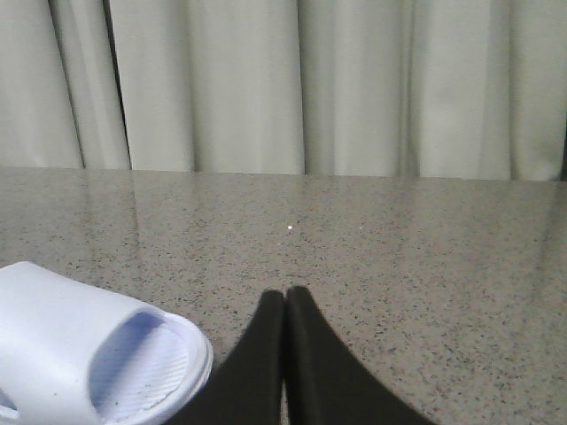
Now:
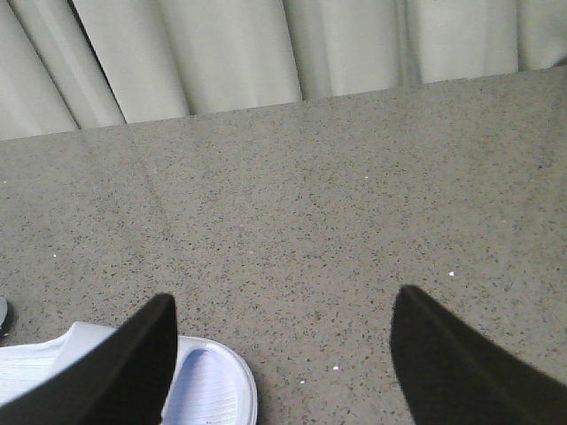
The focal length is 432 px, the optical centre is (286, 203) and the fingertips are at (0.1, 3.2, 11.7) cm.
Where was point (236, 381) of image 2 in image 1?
[190, 353]
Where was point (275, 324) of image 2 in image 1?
[245, 323]
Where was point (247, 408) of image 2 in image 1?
[192, 377]
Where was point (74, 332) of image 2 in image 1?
[18, 265]
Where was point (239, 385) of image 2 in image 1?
[192, 356]
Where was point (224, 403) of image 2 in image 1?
[171, 368]
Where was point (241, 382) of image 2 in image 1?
[194, 354]
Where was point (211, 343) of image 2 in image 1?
[172, 314]
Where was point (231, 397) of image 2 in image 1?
[181, 366]
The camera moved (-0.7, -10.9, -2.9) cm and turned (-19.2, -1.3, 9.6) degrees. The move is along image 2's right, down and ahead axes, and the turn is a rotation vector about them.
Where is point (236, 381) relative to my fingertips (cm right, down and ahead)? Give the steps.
Same point in image 1: (190, 353)
Lens distortion: small
With the camera's turn undone = (190, 353) rotated by (19.2, 1.3, -9.6) degrees = (219, 215)
Disparity in y = 215 - 381 = -166 px
Pixels from centre = 215 - 203 = 12 px
Depth = (focal length · move down - pixels from centre · move ahead) / disparity = (432 · (-10.9) - 12 · (-2.9)) / (-166) = (-4708.8 - (-34.8)) / (-166) = -4674 / (-166) = 28.2 cm
Right of the camera = (x - centre x) · depth / focal length = (236 - 286) · 28.2 / 432 = -3.3 cm
Down from the camera = (y - centre y) · depth / focal length = (381 - 203) · 28.2 / 432 = 11.6 cm
Offset = (right, down, depth) - fingertips = (-3.3, 11.6, 28.2) - (0.1, 3.2, 11.7) = (-3.4, 8.4, 16.5) cm
Would the fingertips close on that exact spot? no
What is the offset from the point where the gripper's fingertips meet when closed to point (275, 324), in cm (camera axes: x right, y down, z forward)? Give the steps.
Same point in image 1: (245, 323)
Lens distortion: small
With the camera's turn undone = (245, 323) rotated by (19.2, 1.3, -9.6) degrees = (264, 180)
Disparity in y = 180 - 324 = -144 px
Pixels from centre = 180 - 203 = -23 px
Depth = (focal length · move down - pixels from centre · move ahead) / disparity = (432 · (-10.9) - (-23) · (-2.9)) / (-144) = (-4708.8 - 66.7) / (-144) = -4775.5 / (-144) = 33.2 cm
Right of the camera = (x - centre x) · depth / focal length = (275 - 286) · 33.2 / 432 = -0.8 cm
Down from the camera = (y - centre y) · depth / focal length = (324 - 203) · 33.2 / 432 = 9.3 cm
Offset = (right, down, depth) - fingertips = (-0.8, 9.3, 33.2) - (0.1, 3.2, 11.7) = (-0.9, 6.1, 21.5) cm
Would the fingertips close on that exact spot? no
